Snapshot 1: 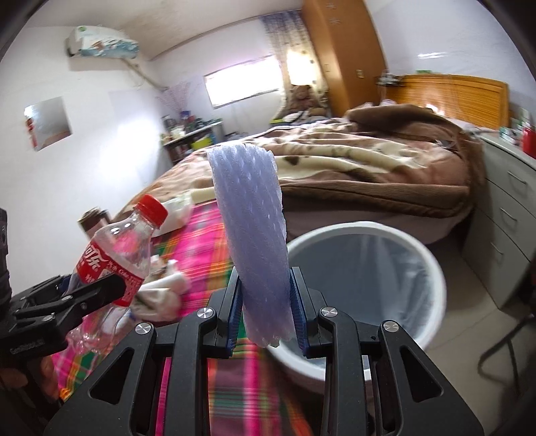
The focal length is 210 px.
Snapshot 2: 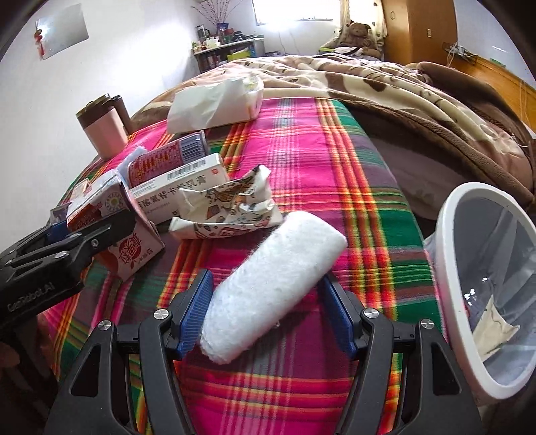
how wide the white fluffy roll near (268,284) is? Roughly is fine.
~4 cm
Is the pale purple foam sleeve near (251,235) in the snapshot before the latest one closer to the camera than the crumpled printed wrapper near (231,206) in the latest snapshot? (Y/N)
Y
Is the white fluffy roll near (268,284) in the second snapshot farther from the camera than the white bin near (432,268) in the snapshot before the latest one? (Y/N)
N
